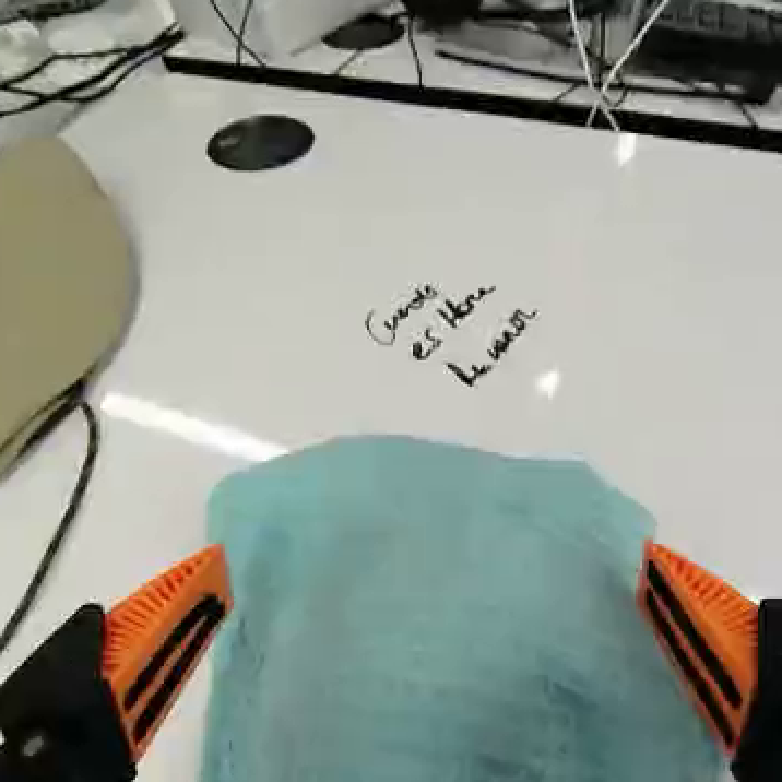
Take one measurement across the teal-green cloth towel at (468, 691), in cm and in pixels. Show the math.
Actual span ≈ 15.9 cm
Endpoints: (215, 691), (680, 691)
Span in the image = 680 - 215 = 465 px
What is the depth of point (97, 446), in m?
0.264
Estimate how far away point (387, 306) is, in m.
0.317
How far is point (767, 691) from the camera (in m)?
0.113
